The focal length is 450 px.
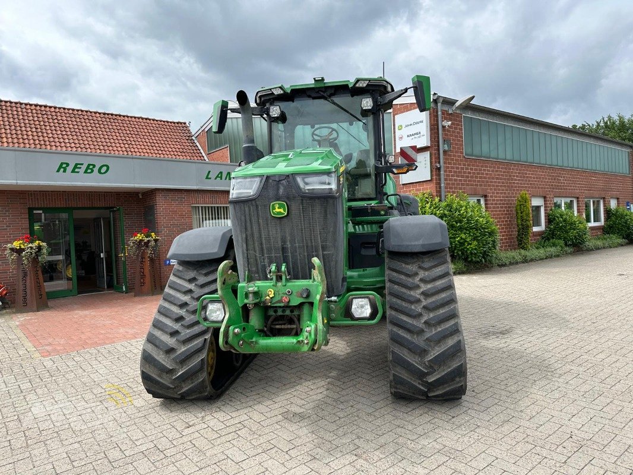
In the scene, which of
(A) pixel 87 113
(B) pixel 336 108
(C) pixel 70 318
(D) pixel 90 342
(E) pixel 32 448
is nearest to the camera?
(E) pixel 32 448

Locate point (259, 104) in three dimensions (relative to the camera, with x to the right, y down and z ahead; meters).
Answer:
(-0.60, -1.40, 4.69)

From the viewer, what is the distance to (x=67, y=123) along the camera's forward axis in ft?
44.0

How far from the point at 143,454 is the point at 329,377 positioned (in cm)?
188

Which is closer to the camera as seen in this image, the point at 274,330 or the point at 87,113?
the point at 274,330

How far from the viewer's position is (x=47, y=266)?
11.2 meters

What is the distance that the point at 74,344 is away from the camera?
636cm

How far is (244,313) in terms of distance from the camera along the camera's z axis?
3.52m

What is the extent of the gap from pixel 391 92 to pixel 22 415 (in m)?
4.57

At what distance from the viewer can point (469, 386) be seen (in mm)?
4039

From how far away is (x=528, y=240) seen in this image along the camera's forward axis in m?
15.6

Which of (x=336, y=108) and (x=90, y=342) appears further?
(x=90, y=342)

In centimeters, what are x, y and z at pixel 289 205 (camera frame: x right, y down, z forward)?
(-21, -25, 338)

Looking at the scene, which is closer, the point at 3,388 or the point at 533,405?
the point at 533,405

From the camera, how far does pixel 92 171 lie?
10336 mm

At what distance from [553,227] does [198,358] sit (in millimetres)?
16648

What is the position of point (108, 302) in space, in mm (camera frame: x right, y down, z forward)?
(-4859, 1518, 10391)

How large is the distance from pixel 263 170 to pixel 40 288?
8.39m

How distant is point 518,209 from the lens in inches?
608

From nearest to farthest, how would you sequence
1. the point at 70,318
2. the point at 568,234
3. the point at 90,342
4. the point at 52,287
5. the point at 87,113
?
the point at 90,342 → the point at 70,318 → the point at 52,287 → the point at 87,113 → the point at 568,234

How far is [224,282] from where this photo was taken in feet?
11.1

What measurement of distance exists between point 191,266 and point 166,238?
7.92m

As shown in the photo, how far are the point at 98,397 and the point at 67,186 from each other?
24.5ft
